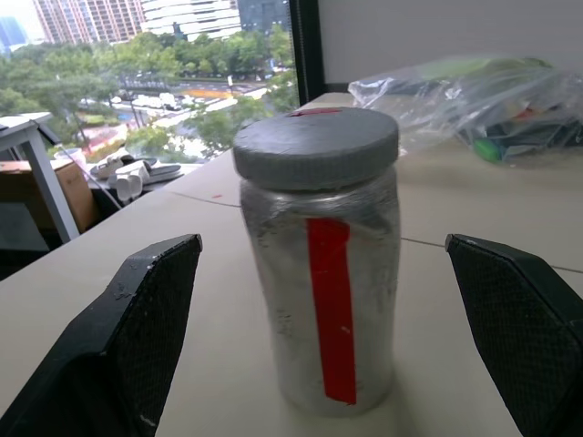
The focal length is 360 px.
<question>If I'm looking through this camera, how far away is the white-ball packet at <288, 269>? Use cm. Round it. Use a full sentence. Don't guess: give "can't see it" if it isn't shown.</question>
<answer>can't see it</answer>
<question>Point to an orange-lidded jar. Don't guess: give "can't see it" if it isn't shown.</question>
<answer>can't see it</answer>
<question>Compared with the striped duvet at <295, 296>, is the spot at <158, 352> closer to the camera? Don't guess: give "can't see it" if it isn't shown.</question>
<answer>can't see it</answer>
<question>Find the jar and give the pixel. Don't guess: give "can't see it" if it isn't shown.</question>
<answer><319, 263></answer>
